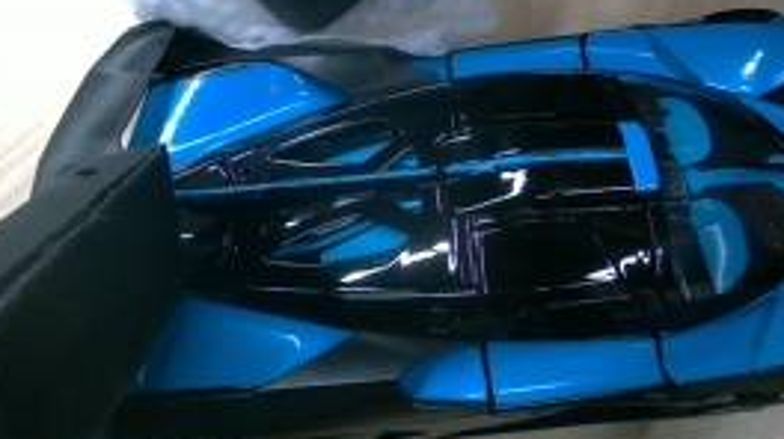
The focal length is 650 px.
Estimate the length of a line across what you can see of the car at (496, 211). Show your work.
Real size ≈ 5.8 cm
Opposite edges: (492, 46), (502, 431)
Apparent size = sqrt((502 - 492)^2 + (431 - 46)^2) = 385 px
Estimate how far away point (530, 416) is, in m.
0.083
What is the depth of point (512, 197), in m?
0.085
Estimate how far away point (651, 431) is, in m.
0.108
